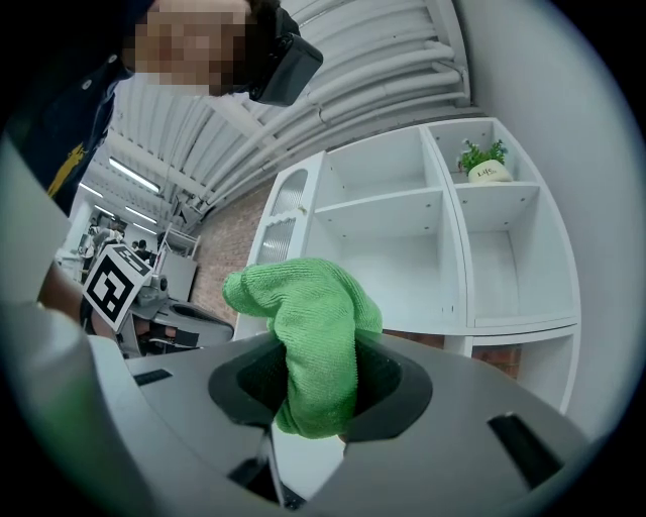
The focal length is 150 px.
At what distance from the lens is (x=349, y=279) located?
0.323 feet

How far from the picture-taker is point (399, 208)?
15.92 inches

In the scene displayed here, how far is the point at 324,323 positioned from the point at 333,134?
144.6 cm

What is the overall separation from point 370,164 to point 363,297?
69.5cm

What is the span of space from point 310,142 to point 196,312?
1408 millimetres

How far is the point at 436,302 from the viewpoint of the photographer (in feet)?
1.347

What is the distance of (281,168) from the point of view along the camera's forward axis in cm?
148.3

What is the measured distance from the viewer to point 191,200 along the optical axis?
254.0 centimetres

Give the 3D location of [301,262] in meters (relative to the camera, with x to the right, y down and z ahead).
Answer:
(-0.013, 0.004, 0.093)

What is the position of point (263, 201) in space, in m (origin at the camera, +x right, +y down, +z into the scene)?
(-0.603, -0.547, 1.454)

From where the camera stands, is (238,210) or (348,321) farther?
(238,210)

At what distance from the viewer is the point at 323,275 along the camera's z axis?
92 millimetres

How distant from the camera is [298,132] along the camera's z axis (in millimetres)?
1031

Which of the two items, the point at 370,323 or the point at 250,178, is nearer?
the point at 370,323

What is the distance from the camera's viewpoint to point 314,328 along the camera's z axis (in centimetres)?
7.7

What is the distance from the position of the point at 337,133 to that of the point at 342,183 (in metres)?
0.729

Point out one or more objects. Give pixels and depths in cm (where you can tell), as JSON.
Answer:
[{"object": "small potted plant", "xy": [482, 162]}, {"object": "white shelf", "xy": [389, 202], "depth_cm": 39.2}, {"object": "green cloth", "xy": [308, 322], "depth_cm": 7.7}]

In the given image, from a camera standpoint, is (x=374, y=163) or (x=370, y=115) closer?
(x=374, y=163)
